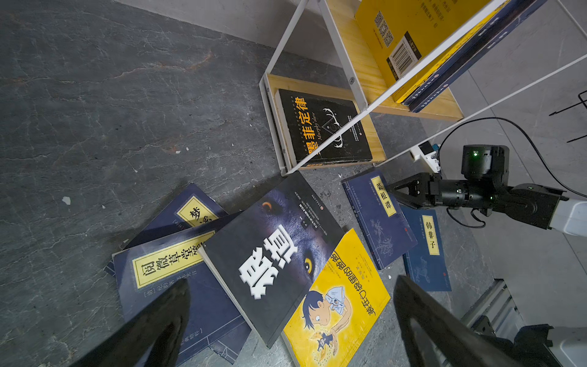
Q1. If a horizontal line sweeps up the photo from its bottom edge, which would it touch first, the black book at (267, 254) or the yellow cartoon book at (331, 323)?
A1. the yellow cartoon book

Q2. Starting a slow upward pan at the bottom of the picture, which would a viewer see before the other: the yellow cartoon book at (331, 323) or the black book at (267, 254)?
A2. the yellow cartoon book

